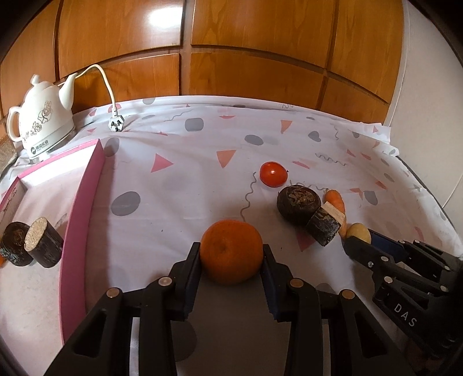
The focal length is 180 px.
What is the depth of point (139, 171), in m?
0.18
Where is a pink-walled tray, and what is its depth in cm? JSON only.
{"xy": [82, 208], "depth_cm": 10.7}
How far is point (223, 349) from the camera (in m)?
0.07
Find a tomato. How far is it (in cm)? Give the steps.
Pixel: (273, 174)
Edge pixels: (273, 161), (273, 187)
Size in the image = 187 − 161 = 26 px
True size ≈ 2.8 cm
Depth = focal length × true size ÷ size in the image = 180 × 2.8 ÷ 26 = 19.4 cm
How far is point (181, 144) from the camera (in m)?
0.23
